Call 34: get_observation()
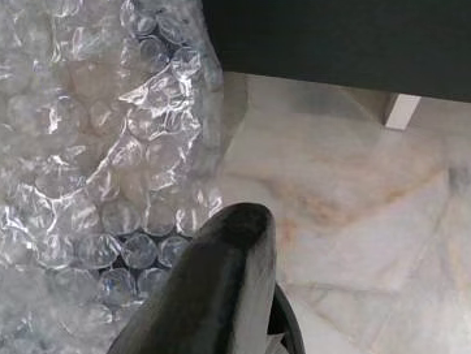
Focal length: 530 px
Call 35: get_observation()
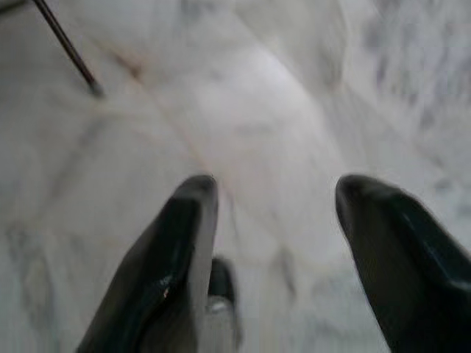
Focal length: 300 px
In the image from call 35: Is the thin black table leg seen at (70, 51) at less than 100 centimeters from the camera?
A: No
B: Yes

B

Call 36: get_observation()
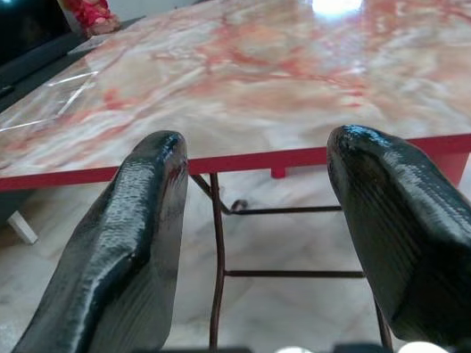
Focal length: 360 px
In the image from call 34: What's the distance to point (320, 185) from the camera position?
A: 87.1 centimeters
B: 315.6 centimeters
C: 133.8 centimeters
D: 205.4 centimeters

A

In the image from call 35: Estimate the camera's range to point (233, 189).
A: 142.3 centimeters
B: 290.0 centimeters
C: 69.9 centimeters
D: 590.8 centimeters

C

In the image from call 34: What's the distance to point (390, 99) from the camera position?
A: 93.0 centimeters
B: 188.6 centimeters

A

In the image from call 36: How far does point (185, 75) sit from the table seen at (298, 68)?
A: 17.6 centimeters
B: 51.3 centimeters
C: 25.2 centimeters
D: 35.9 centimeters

A

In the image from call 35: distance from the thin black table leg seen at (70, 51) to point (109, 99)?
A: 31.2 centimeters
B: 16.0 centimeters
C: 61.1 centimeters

B

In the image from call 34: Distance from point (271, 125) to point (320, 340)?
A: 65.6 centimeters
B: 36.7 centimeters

B

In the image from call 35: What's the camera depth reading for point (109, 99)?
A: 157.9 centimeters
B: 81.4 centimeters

B

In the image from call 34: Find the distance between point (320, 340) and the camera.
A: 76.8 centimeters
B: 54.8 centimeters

A

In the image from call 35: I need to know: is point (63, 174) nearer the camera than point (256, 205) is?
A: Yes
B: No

B

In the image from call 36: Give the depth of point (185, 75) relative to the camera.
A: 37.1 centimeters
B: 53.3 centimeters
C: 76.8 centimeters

B

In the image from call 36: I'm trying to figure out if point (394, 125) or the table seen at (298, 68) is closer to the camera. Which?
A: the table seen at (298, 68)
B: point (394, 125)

B

